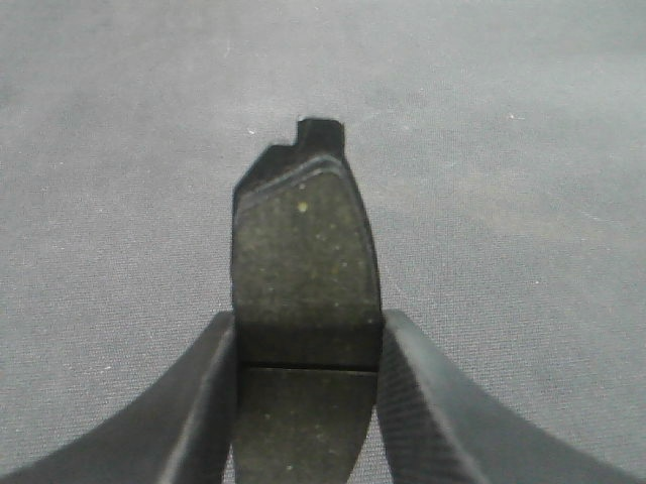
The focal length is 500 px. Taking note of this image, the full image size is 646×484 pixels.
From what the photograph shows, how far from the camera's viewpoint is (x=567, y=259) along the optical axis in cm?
39.5

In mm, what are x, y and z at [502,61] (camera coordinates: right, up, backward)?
(235, 196, -621)

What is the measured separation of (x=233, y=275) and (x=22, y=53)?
1.951 ft

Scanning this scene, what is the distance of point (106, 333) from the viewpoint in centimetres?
33.3

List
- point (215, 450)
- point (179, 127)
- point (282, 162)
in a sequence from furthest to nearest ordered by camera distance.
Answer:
point (179, 127), point (282, 162), point (215, 450)

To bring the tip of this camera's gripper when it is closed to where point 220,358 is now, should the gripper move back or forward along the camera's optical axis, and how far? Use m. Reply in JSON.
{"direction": "back", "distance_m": 0.027}

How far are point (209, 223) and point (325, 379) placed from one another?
300 mm

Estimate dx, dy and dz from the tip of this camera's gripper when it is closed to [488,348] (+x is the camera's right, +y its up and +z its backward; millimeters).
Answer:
(118, -57, -217)

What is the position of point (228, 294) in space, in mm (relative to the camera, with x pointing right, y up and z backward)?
(-57, -52, -342)

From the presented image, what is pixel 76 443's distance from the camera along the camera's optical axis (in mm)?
66

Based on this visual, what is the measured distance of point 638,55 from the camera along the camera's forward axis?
0.65 m

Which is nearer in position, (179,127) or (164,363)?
(164,363)

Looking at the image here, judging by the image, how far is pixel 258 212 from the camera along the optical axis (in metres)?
0.11

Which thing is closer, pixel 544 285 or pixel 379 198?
pixel 544 285

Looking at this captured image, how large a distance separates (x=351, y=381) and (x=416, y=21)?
663 millimetres

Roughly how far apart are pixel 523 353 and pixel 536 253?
9.5cm

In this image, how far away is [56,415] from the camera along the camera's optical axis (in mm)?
295

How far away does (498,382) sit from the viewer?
1.051 ft

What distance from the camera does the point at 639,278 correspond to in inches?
15.16

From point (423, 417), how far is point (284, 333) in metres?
0.04

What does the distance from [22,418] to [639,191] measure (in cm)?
51.5

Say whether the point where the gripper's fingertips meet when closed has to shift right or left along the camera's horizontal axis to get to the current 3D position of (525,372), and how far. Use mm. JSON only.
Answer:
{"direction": "right", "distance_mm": 139}

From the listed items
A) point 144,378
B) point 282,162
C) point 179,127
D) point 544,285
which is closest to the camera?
point 282,162

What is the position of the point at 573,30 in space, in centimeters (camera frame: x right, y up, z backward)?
(36.2, 26.1, -69.4)

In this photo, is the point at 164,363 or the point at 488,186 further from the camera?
the point at 488,186

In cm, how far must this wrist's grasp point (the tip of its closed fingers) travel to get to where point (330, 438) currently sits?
2.7

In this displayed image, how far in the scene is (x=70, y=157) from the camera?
45.2 centimetres
